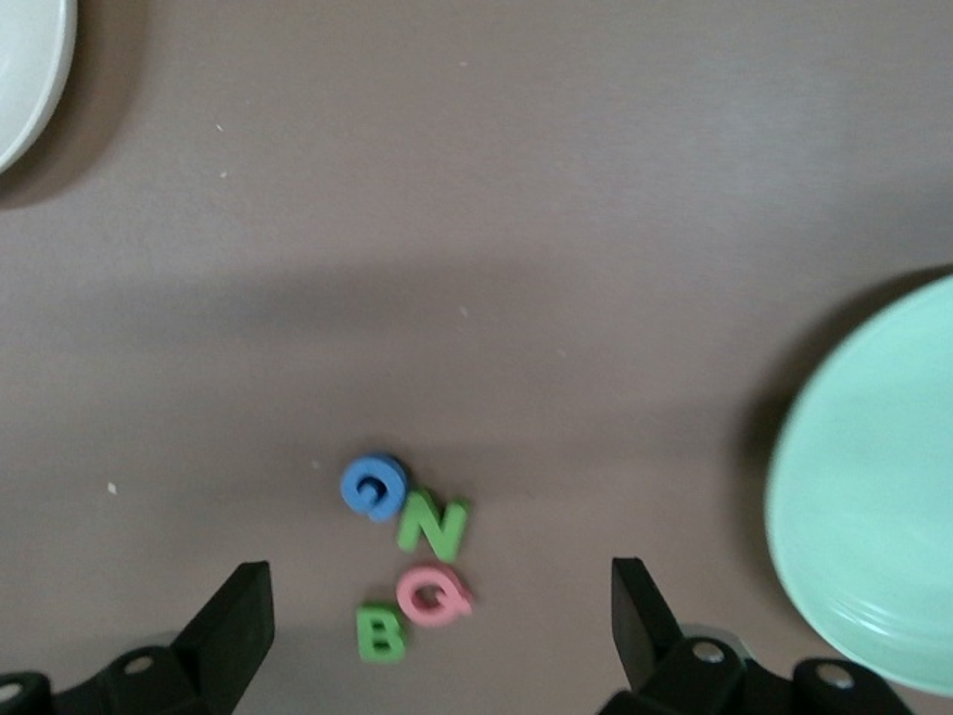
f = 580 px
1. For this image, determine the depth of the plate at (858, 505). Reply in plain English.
Looks like 268 millimetres.
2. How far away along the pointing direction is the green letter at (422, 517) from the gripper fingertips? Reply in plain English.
Estimated 119 millimetres.
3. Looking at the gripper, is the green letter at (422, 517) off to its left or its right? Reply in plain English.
Left.
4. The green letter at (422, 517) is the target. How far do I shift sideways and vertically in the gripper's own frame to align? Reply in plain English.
It's 17 millimetres left and 32 millimetres down in the gripper's frame.
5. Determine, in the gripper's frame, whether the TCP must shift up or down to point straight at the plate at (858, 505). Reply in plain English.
In the gripper's frame, the vertical direction toward the plate at (858, 505) is down.
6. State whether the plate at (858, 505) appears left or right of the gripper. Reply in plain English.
Looks like right.
